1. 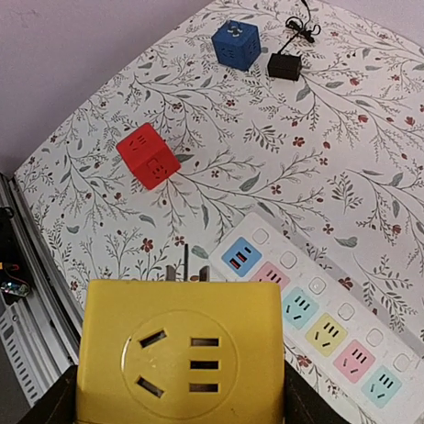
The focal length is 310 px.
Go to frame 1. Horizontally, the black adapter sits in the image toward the right.
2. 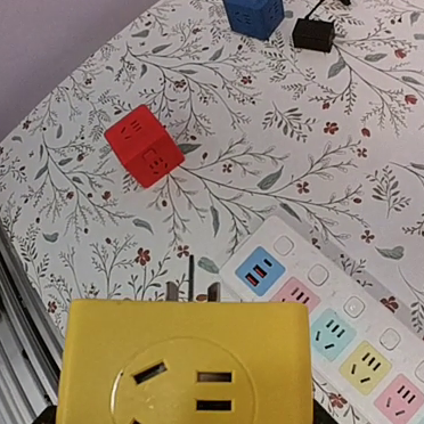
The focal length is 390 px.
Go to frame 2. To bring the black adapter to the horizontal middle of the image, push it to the left.
